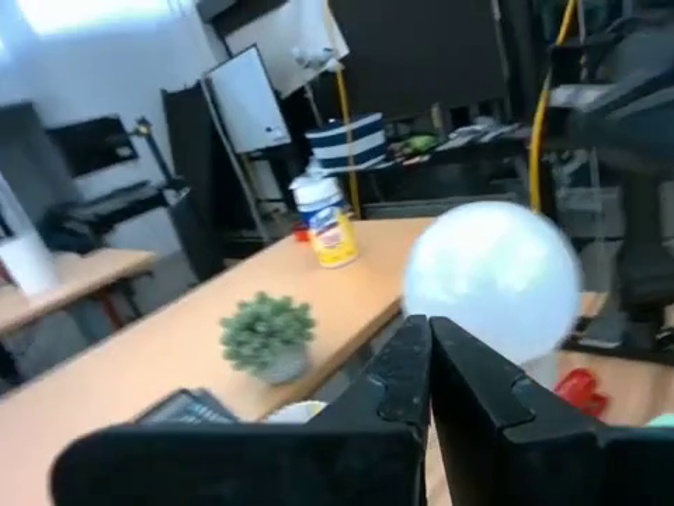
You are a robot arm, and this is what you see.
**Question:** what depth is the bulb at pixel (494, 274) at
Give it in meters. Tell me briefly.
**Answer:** Somewhere near 0.13m.

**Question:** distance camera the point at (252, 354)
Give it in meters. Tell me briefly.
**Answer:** 0.71m from the camera.

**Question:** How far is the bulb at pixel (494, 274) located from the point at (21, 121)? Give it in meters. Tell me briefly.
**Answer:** Roughly 4.60m in a straight line.

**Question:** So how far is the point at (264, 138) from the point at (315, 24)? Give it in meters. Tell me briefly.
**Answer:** Around 0.99m.

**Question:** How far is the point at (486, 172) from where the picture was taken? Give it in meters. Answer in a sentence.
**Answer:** The depth is 2.94m.

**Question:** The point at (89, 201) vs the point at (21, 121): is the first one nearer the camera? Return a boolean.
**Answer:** True

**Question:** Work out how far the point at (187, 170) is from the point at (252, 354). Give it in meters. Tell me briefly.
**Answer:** 3.52m or so.

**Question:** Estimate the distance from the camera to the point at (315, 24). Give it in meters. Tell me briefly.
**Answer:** Roughly 3.66m.

